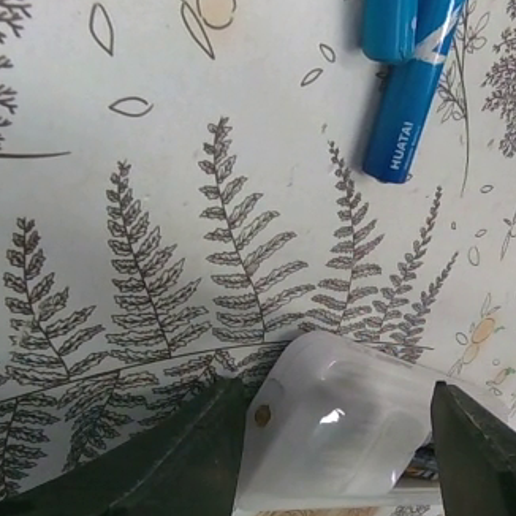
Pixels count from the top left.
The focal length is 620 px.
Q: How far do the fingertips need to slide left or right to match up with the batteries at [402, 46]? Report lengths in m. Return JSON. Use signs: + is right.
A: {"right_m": 0.013}
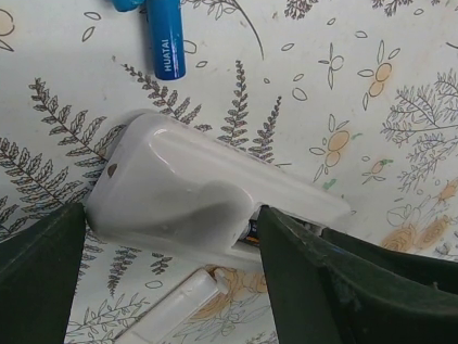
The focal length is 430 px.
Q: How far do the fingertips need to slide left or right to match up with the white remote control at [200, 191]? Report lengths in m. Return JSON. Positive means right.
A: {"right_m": 0.010}
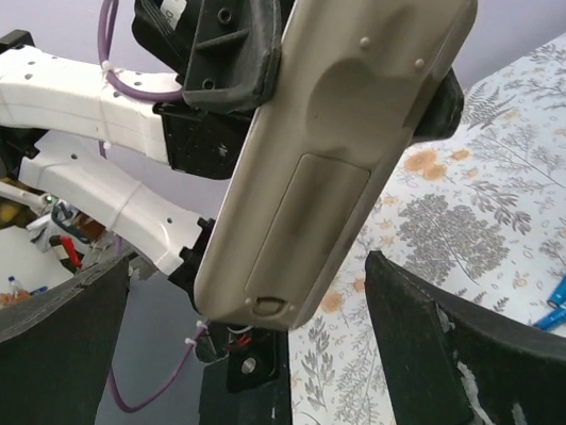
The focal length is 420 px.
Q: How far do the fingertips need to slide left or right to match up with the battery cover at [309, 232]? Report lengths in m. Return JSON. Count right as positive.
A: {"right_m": 0.020}
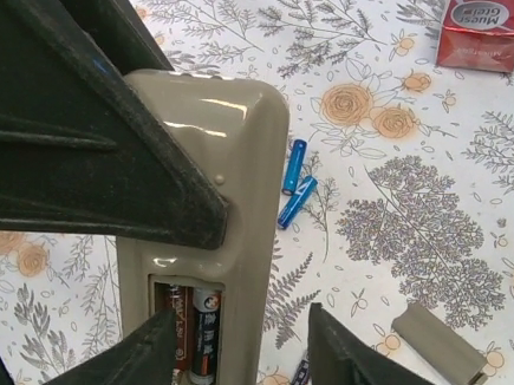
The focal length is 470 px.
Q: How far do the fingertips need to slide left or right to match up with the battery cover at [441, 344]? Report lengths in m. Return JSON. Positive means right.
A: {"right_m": 0.123}
